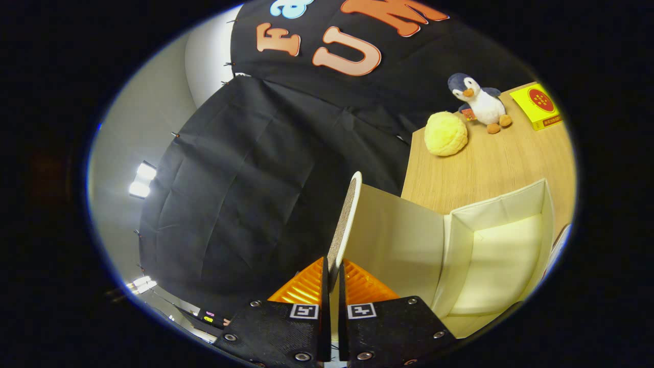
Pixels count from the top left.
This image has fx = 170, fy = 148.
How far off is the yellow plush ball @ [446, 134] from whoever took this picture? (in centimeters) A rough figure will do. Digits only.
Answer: 39
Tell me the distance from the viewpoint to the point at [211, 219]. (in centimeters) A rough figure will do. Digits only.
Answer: 76
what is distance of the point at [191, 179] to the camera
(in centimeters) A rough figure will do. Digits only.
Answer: 72
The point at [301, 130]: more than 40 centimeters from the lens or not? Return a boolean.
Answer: true
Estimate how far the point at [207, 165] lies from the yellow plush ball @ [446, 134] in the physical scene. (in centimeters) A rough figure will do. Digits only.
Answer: 113
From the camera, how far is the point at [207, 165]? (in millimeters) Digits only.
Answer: 763
